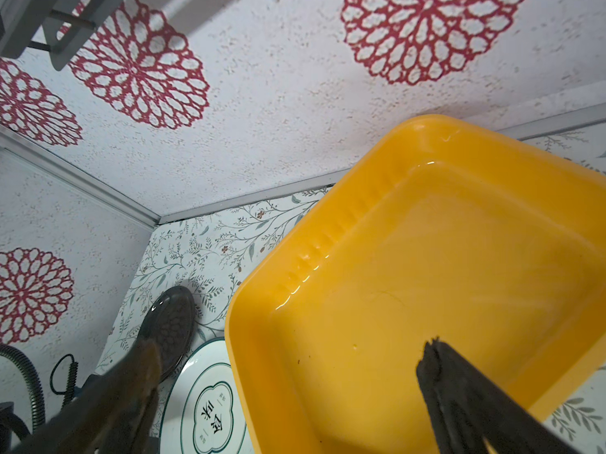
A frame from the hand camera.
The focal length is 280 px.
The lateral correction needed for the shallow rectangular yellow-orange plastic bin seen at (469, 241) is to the right.
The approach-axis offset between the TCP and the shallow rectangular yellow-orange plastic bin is 18.0 cm.
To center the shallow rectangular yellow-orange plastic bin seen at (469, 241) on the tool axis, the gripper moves 18.7 cm right and 7.9 cm down.
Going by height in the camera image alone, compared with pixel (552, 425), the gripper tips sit higher.
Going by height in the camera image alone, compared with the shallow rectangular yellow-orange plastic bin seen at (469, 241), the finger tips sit lower.
